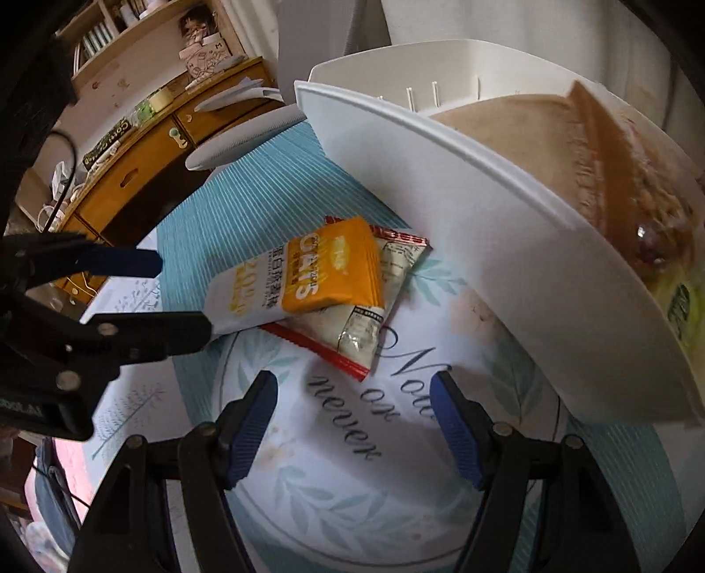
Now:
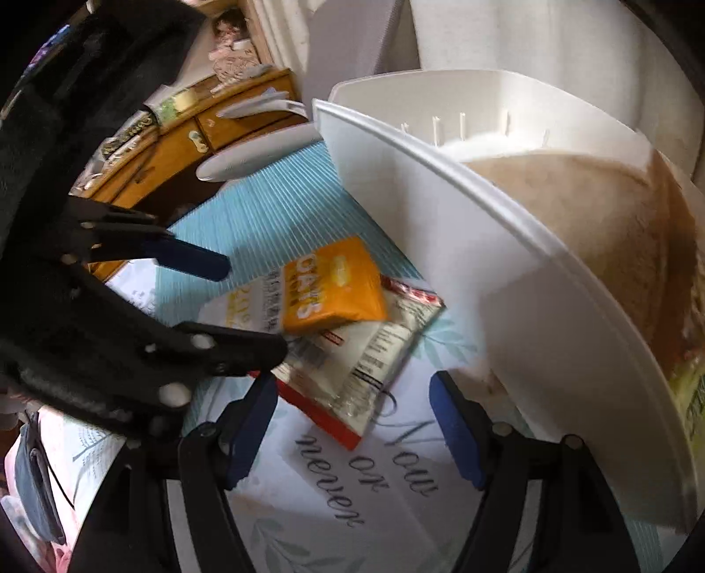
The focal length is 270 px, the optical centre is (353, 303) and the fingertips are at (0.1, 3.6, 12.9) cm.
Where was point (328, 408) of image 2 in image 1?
[336, 347]
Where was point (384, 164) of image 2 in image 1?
[369, 133]
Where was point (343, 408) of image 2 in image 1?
[349, 343]
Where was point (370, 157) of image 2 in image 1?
[354, 128]
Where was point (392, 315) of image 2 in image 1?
[383, 257]
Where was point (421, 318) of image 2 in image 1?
[410, 258]
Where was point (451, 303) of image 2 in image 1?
[436, 243]
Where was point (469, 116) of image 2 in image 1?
[441, 83]
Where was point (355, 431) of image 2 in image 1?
[362, 364]
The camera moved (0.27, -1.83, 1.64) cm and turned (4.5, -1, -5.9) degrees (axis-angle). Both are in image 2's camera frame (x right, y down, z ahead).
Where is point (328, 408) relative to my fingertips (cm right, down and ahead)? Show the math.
In image 1: (336, 347)
Lens distortion: too large to triangulate
Depth by eye ≈ 12.4 cm
Right of the camera ≈ -1.2 cm
Down from the camera ≈ 5.1 cm
Offset = (right, down, depth) − fingertips = (-1.2, 5.1, 12.4) − (0.1, 3.6, 12.9) = (-1.3, 1.5, -0.5) cm
Would closing now pinch that exact spot? maybe
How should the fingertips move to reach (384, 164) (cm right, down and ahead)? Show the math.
In image 1: (369, 133)
Lens distortion: too large to triangulate
Depth by eye ≈ 11.2 cm
Right of the camera ≈ 1.4 cm
Down from the camera ≈ -6.4 cm
Offset = (right, down, depth) − fingertips = (1.4, -6.4, 11.2) − (0.1, 3.6, 12.9) = (1.3, -10.0, -1.7) cm
Would closing now pinch that exact spot? no
